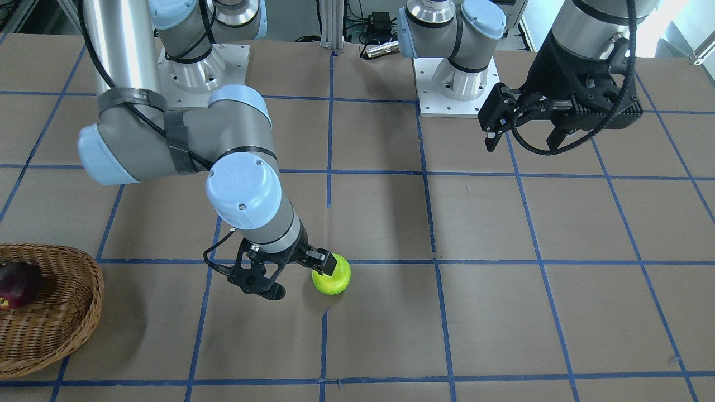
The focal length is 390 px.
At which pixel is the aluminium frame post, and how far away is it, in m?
(332, 11), 1.090 m
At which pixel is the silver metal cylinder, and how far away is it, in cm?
(385, 48), 118.1 cm
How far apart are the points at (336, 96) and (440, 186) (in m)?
0.394
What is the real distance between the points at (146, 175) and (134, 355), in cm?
45.0
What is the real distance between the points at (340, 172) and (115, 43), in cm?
57.0
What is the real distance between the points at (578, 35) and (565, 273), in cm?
63.0
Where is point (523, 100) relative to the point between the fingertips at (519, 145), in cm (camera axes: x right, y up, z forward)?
-3.2, 4.1, -8.9
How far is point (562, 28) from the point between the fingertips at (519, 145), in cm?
19.0
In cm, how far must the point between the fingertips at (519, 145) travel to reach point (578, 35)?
19.2
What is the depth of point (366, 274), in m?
0.839
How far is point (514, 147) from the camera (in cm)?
103.9
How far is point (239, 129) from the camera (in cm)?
47.3
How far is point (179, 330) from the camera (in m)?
0.769
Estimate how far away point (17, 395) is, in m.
0.694
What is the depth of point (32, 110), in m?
1.028
